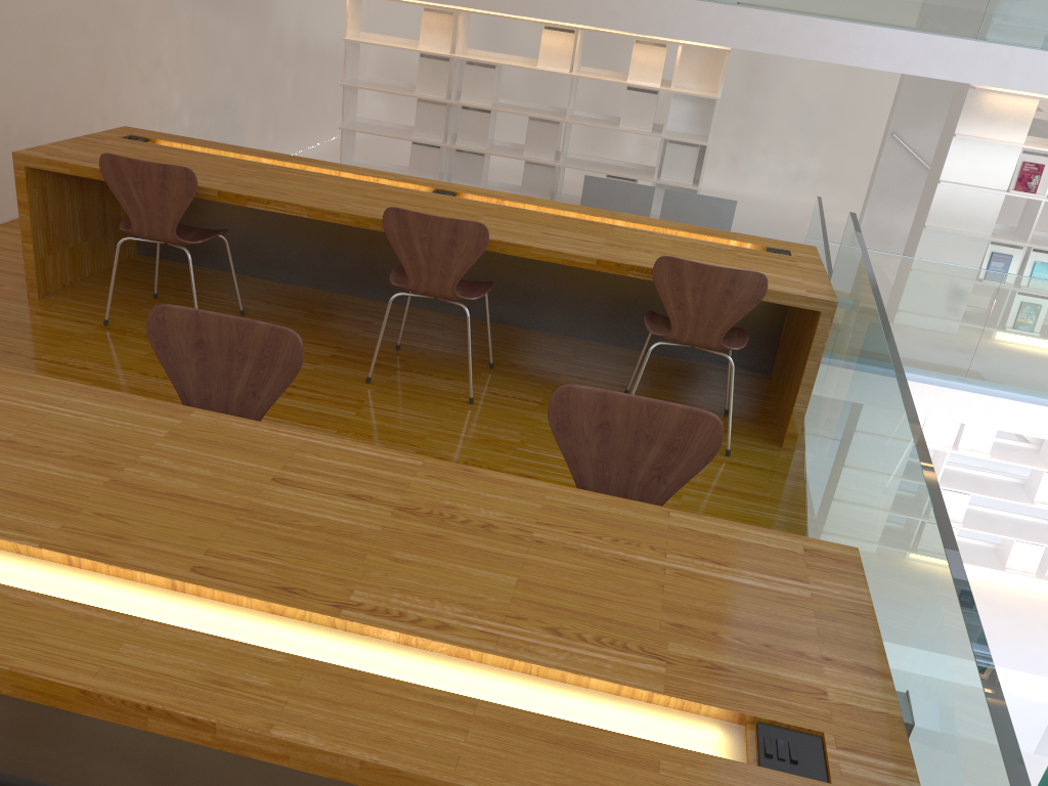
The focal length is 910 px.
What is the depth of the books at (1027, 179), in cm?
639.2
